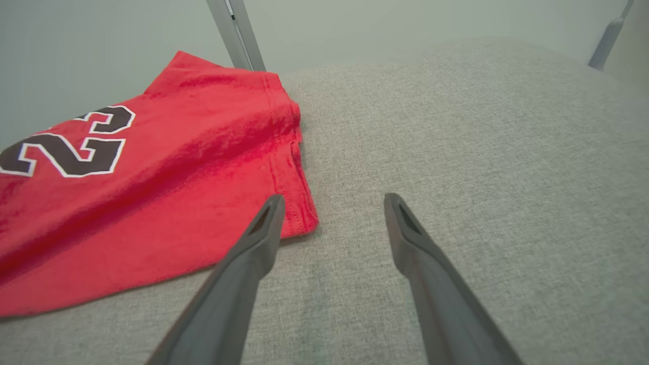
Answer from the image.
camera depth of the surface at (526, 290): 11.7 centimetres
closer: the surface at (448, 115) or the surface at (141, 344): the surface at (141, 344)
the surface at (477, 283) depth from viewpoint: 12.1 centimetres
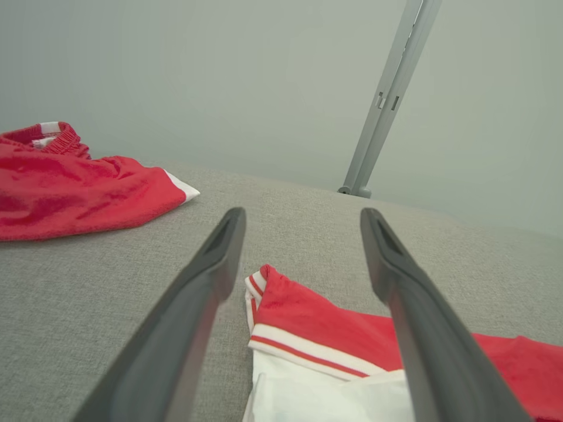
camera depth of the surface at (394, 215): 41.5 centimetres
closer: the surface at (171, 346) or the surface at (532, 37): the surface at (171, 346)
the surface at (546, 68) depth from viewpoint: 53.3 centimetres
